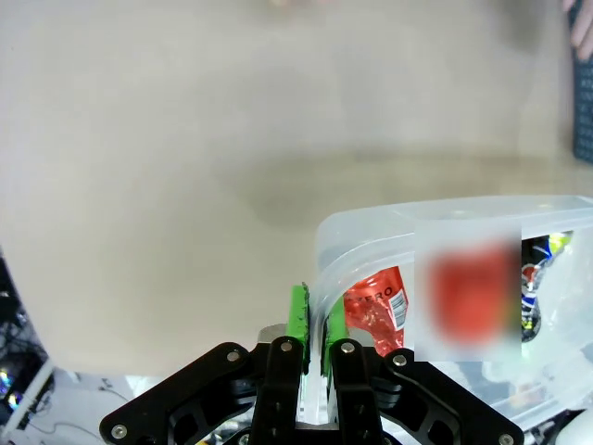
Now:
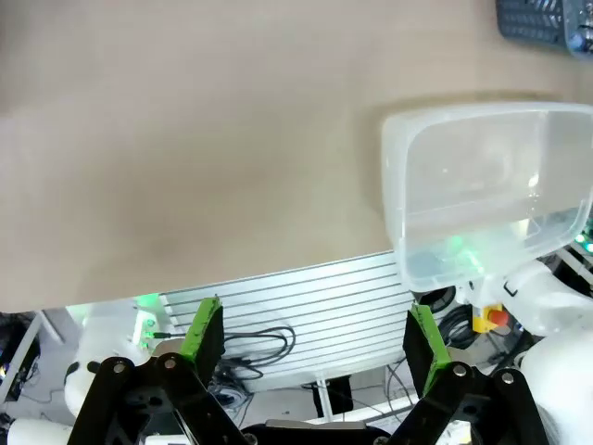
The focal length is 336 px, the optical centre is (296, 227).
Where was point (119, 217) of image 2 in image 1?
[231, 304]
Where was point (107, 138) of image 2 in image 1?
[236, 229]
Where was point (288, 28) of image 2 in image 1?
[424, 150]
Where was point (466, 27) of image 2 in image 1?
[552, 152]
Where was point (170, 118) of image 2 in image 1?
[306, 220]
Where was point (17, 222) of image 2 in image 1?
[106, 290]
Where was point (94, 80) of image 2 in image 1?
[230, 168]
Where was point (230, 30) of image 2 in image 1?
[375, 145]
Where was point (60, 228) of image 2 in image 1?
[160, 305]
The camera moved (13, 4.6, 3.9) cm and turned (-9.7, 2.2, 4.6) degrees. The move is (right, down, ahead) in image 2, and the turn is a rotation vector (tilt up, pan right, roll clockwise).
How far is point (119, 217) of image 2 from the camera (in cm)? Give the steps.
Match in image 1: (231, 304)
Lens distortion: too large to triangulate
Estimated depth ≈ 38.3 cm
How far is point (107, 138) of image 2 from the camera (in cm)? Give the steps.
Match in image 1: (236, 229)
Lens distortion: too large to triangulate
Estimated depth ≈ 33.2 cm
